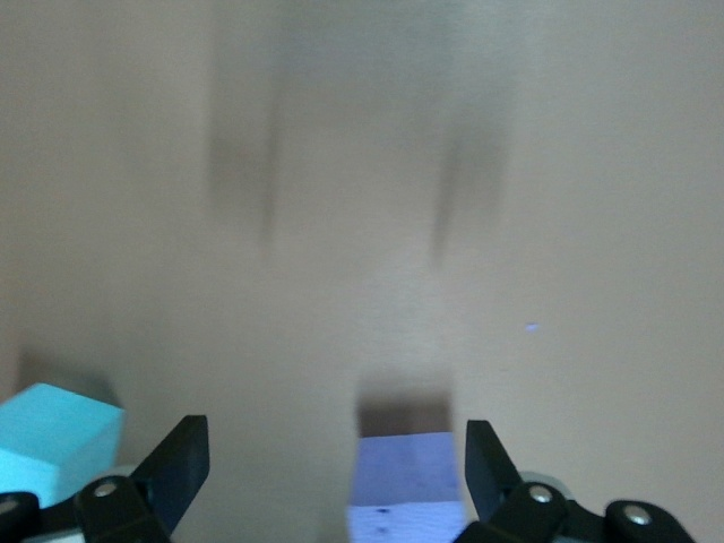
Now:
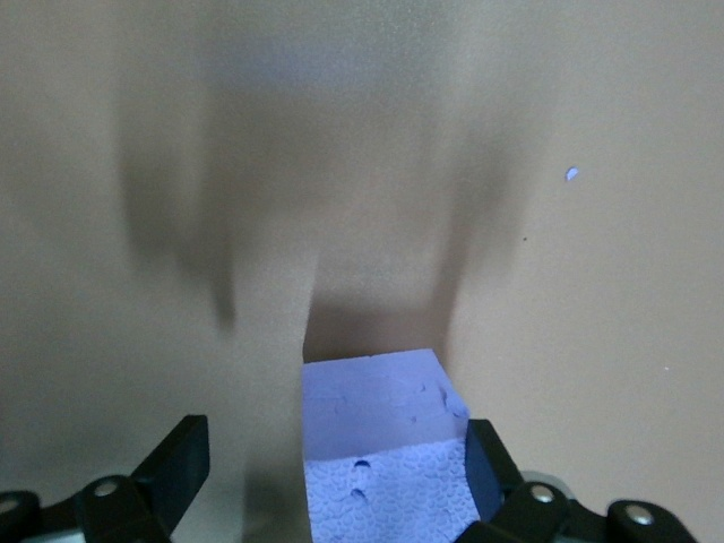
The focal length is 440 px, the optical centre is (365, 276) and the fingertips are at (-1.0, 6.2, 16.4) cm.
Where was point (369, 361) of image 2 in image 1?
[401, 439]
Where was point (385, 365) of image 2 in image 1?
[411, 443]
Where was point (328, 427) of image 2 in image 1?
[369, 484]
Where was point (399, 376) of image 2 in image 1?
[421, 451]
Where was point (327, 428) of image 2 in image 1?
[369, 485]
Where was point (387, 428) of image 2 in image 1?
[408, 488]
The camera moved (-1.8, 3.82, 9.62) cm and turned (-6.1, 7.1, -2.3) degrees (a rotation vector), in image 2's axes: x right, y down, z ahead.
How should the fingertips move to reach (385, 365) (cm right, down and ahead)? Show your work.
In image 1: (411, 443)
Lens distortion: small
Corrected for the turn = (411, 443) rotated by (6.1, -7.1, 2.3) degrees = (350, 391)
Shift in x = 350 - 385 = -35 px
Pixels from centre = 350 - 365 = -15 px
Depth = (focal length · move right - pixels from centre · move ahead) / shift = (440 · (-1.8) - (-15) · 9.62) / (-35) = (-792 - (-144.3)) / (-35) = -647.7 / (-35) = 18.5 cm
Right of the camera = (x - centre x) · depth / focal length = (385 - 365) · 18.5 / 440 = 0.8 cm
Down from the camera = (y - centre y) · depth / focal length = (365 - 276) · 18.5 / 440 = 3.7 cm
From the fingertips = (right, down, depth) - fingertips = (0.8, 3.7, 18.5) - (-1.0, 6.2, 16.4) = (1.8, -2.5, 2.1) cm
If I closed now, would that point be between the fingertips? no
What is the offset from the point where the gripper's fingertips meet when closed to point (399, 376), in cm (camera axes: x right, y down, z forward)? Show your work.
In image 1: (421, 451)
Lens distortion: small
Corrected for the turn = (421, 451) rotated by (6.1, -7.1, 2.3) degrees = (359, 399)
Shift in x = 359 - 399 = -40 px
Pixels from centre = 359 - 365 = -6 px
Depth = (focal length · move right - pixels from centre · move ahead) / shift = (440 · (-1.8) - (-6) · 9.62) / (-40) = (-792 - (-57.72)) / (-40) = -734.28 / (-40) = 18.4 cm
Right of the camera = (x - centre x) · depth / focal length = (399 - 365) · 18.4 / 440 = 1.4 cm
Down from the camera = (y - centre y) · depth / focal length = (376 - 276) · 18.4 / 440 = 4.2 cm
From the fingertips = (right, down, depth) - fingertips = (1.4, 4.2, 18.4) - (-1.0, 6.2, 16.4) = (2.4, -2.0, 2.0) cm
If I closed now, would that point be between the fingertips? no
